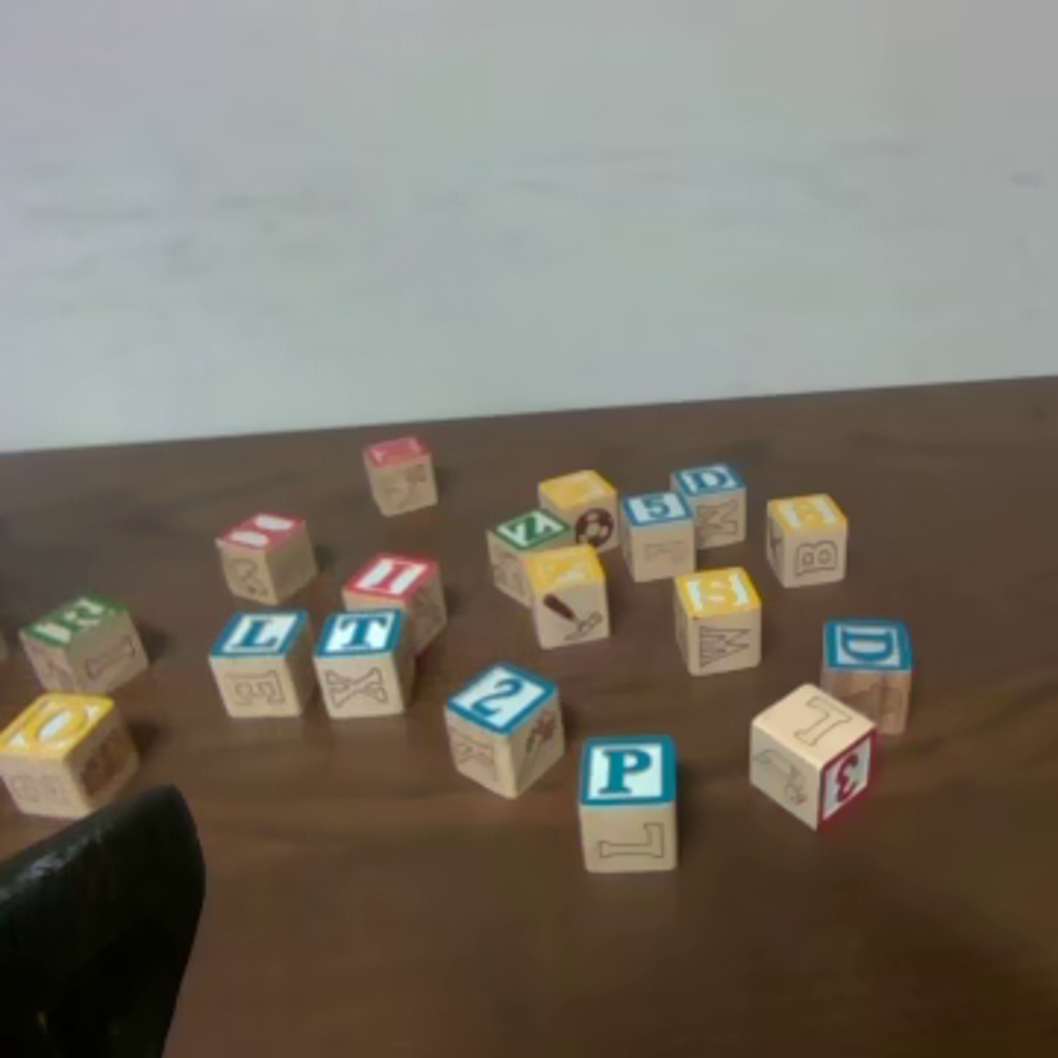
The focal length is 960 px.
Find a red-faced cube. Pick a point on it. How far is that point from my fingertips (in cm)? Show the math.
Where the fingertips would meet: at (671, 875), depth ≈ 9.5 cm
Red-faced cube: at (398, 583), depth ≈ 39.8 cm
Ahead = object depth − fingertip depth = 39.8 − 9.5 = 30.3 cm
Right of the fingertips ≈ -11.4 cm
Down from the fingertips ≈ -1.1 cm
Straight-line distance = √(ahead² + right² + down²) = √(30.3² + (-11.4)² + (-1.1)²) = 32.4 cm
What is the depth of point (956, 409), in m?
0.60
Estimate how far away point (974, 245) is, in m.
0.60
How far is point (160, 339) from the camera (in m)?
0.57
